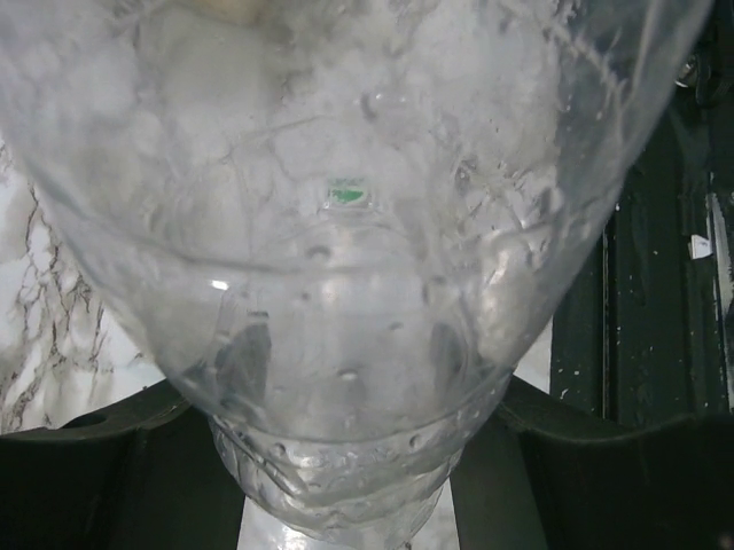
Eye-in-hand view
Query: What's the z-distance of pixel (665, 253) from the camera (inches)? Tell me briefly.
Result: Its depth is about 11.1 inches.
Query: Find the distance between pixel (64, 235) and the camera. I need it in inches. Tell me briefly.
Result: The camera is 11.5 inches from pixel (64, 235).
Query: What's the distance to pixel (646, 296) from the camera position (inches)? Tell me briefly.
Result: 10.9 inches from the camera.
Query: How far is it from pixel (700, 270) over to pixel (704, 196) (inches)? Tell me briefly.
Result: Roughly 2.1 inches in a straight line.
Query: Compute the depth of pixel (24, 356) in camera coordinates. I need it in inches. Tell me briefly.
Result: 10.7 inches, roughly.
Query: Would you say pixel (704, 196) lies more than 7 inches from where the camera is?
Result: yes
